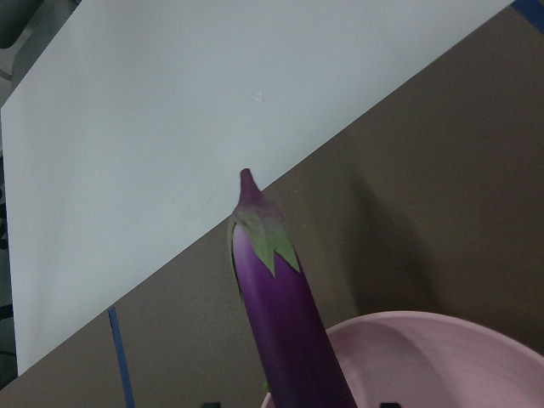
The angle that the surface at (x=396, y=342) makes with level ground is 34 deg.
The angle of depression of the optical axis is 51 deg.
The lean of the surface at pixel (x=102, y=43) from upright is 88 deg.
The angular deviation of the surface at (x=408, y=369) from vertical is 77 deg.
